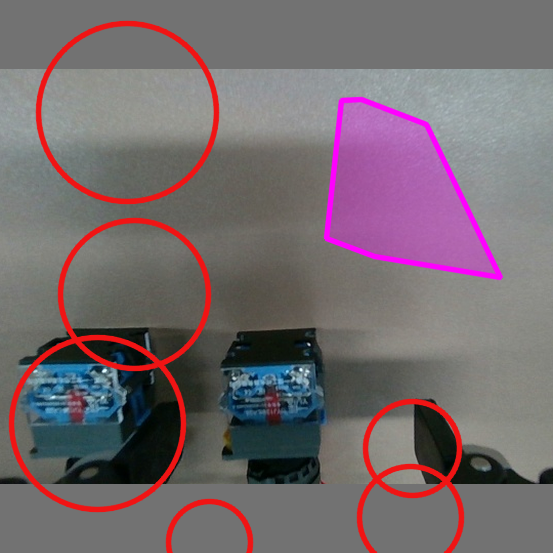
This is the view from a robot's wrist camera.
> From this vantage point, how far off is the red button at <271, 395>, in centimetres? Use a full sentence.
From the viewpoint of this photo, the red button at <271, 395> is 14.2 centimeters away.
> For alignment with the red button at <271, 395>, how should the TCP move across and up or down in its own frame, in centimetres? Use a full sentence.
Lining the jaws up with the red button at <271, 395> requires a translation of 0.8 centimeters left and 1.5 centimeters up.
